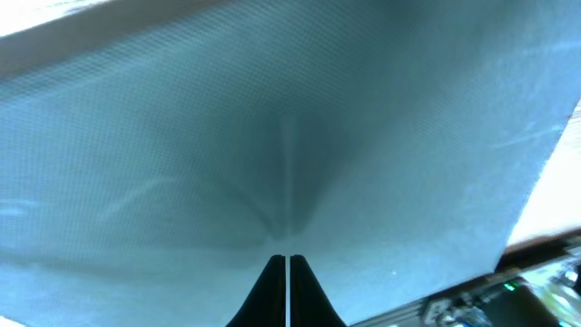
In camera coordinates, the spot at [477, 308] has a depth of 38 centimetres.
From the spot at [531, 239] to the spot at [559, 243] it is 7 centimetres.
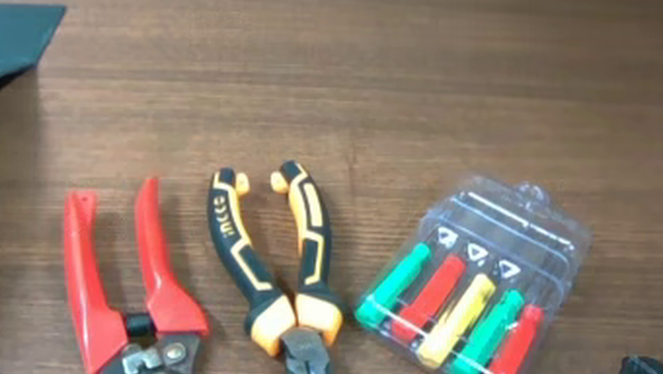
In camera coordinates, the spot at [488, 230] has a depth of 31 centimetres.
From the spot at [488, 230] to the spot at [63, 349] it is 20 centimetres.
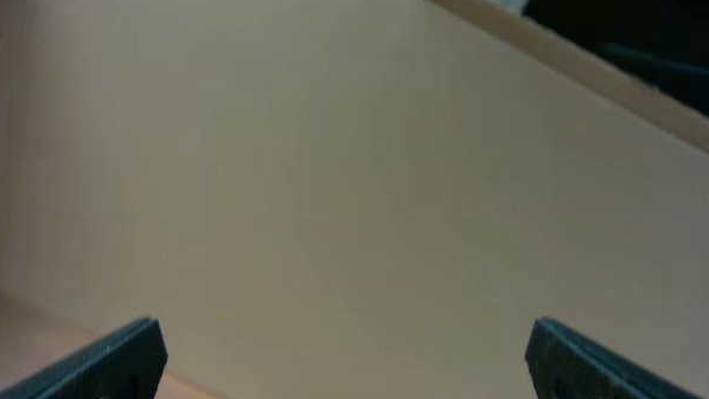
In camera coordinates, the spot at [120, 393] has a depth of 8 centimetres.
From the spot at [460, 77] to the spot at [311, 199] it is 28 centimetres.
